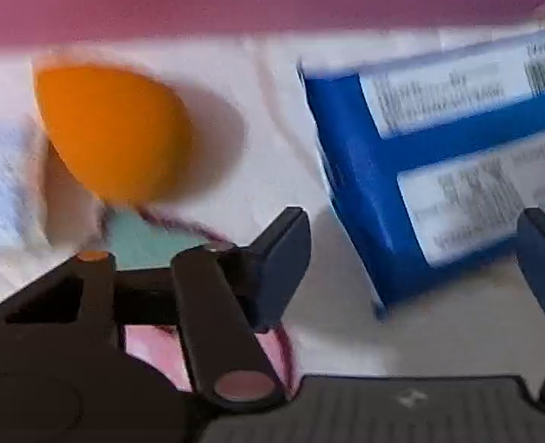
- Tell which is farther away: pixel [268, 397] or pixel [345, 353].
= pixel [345, 353]
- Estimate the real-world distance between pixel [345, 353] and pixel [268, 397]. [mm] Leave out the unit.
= 108
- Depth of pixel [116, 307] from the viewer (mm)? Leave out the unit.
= 92
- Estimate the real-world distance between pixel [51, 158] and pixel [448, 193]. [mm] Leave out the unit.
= 129
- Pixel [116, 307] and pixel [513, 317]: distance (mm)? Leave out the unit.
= 134
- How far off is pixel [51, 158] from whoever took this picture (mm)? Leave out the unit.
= 179
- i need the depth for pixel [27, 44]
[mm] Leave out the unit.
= 181
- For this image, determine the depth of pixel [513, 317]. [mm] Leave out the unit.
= 176
